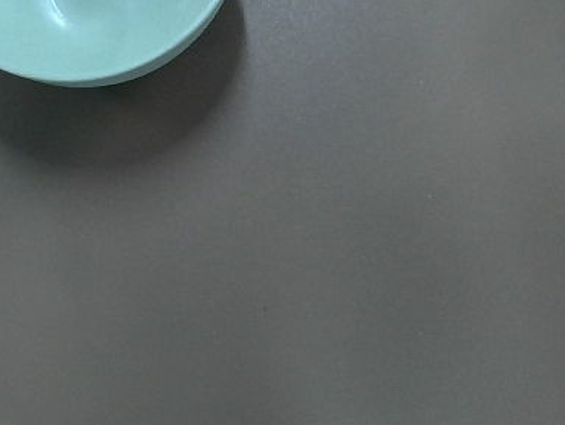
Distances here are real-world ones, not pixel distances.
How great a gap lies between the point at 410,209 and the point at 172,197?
0.10 metres

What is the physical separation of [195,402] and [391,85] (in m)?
0.16

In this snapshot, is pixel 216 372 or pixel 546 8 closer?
pixel 216 372

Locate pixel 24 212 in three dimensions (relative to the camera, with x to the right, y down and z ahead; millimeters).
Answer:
(-117, 0, 300)

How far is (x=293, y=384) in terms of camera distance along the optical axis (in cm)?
29.6

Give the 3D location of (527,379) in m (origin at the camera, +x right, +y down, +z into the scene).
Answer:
(0.102, 0.070, 0.299)

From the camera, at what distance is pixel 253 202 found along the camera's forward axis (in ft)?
1.00

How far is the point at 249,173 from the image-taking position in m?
0.30

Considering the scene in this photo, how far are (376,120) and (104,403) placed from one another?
0.17m

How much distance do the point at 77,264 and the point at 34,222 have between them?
2.8 centimetres

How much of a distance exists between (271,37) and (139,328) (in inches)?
5.64

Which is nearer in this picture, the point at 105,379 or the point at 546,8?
the point at 105,379

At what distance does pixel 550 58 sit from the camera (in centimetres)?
31.4

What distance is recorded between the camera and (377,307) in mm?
301

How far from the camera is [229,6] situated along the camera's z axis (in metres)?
0.31

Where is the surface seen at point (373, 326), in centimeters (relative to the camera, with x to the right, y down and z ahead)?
(3.9, 4.9, 30.0)

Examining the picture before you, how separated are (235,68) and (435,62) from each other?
8.9 cm

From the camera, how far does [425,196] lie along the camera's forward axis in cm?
30.6

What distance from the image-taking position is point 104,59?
0.975ft

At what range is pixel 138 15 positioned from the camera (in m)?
0.31
